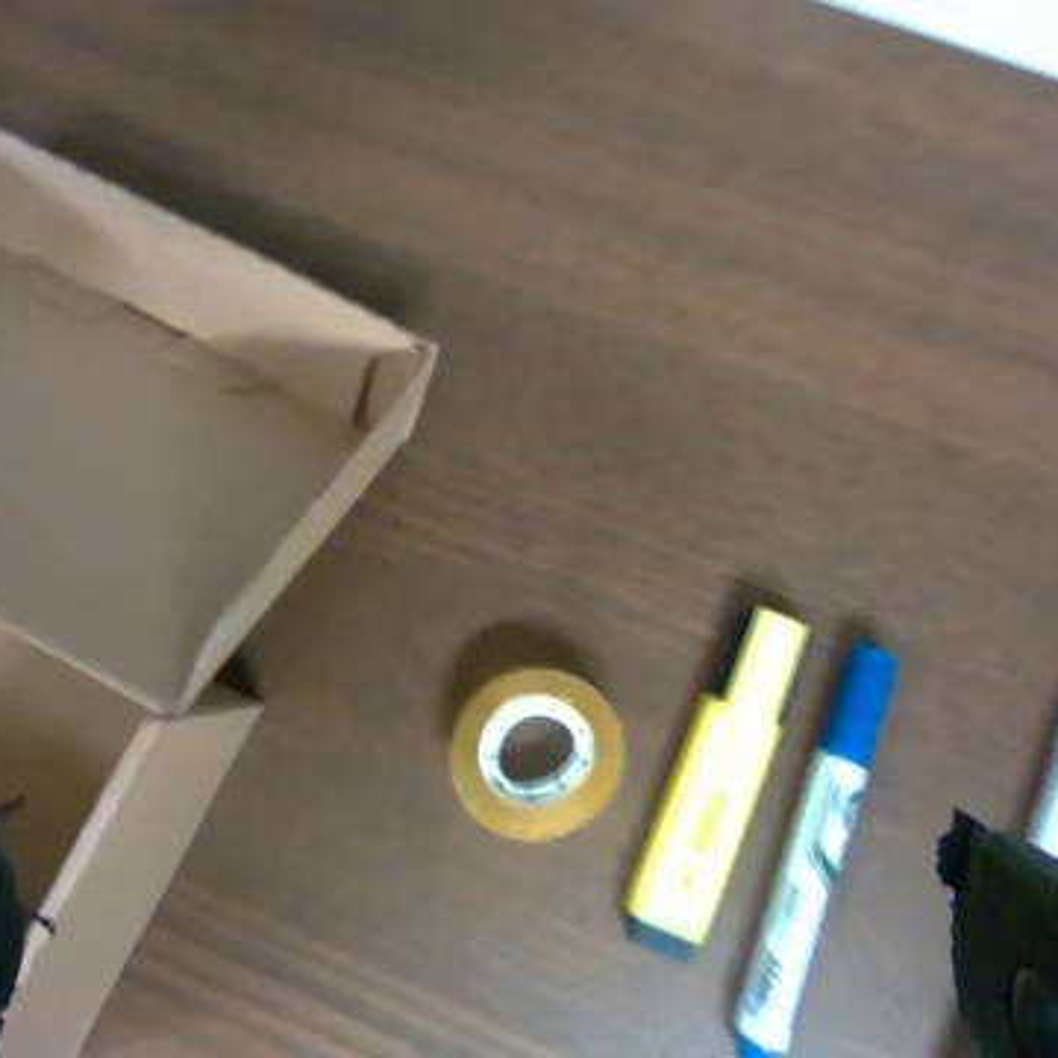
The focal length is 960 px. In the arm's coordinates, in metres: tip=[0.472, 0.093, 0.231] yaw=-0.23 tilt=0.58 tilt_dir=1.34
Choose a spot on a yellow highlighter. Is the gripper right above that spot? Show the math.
Yellow highlighter: pixel (730, 745)
Where the gripper would land: (493, 735)
Error right in the image ≈ 0.078 m
Error up in the image ≈ -0.002 m
Image right, in the arm's axes = (cos(yaw), sin(yaw)) = (cos(-0.23), sin(-0.23)) = (0.974, -0.228)
Image up, in the arm's axes = (-sin(yaw), cos(yaw)) = (0.228, 0.974)
Move = error right × image right + error up × image up = 0.078 × (0.974, -0.228) + (-0.002) × (0.228, 0.974) = (0.076, -0.020) m
Goal = tip + move = (0.472, 0.093) + (0.076, -0.020) = (0.548, 0.073) m
Length of the move = √(0.076² + (-0.020)²) = 0.079 m
Lined up (within 0.02 m)? 0.079 ≥ 0.02, so no
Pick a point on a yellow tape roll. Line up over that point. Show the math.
Yellow tape roll: pixel (542, 806)
Where the gripper would land: (493, 735)
Error right in the image ≈ 0.015 m
Error up in the image ≈ -0.022 m
Image right, in the arm's axes = (cos(yaw), sin(yaw)) = (cos(-0.23), sin(-0.23)) = (0.974, -0.228)
Image up, in the arm's axes = (-sin(yaw), cos(yaw)) = (0.228, 0.974)
Move = error right × image right + error up × image up = 0.015 × (0.974, -0.228) + (-0.022) × (0.228, 0.974) = (0.010, -0.025) m
Goal = tip + move = (0.472, 0.093) + (0.010, -0.025) = (0.482, 0.068) m
Length of the move = √(0.010² + (-0.025)²) = 0.027 m
Lined up before moving (within 0.02 m)? 0.027 ≥ 0.02, so no
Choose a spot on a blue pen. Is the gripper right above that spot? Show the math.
Blue pen: pixel (841, 762)
Where the gripper would land: (493, 735)
Error right in the image ≈ 0.114 m
Error up in the image ≈ -0.008 m
Image right, in the arm's axes = (cos(yaw), sin(yaw)) = (cos(-0.23), sin(-0.23)) = (0.974, -0.228)
Image up, in the arm's axes = (-sin(yaw), cos(yaw)) = (0.228, 0.974)
Move = error right × image right + error up × image up = 0.114 × (0.974, -0.228) + (-0.008) × (0.228, 0.974) = (0.109, -0.034) m
Goal = tip + move = (0.472, 0.093) + (0.109, -0.034) = (0.581, 0.059) m
Length of the move = √(0.109² + (-0.034)²) = 0.114 m
Lined up (within 0.02 m)? 0.114 ≥ 0.02, so no
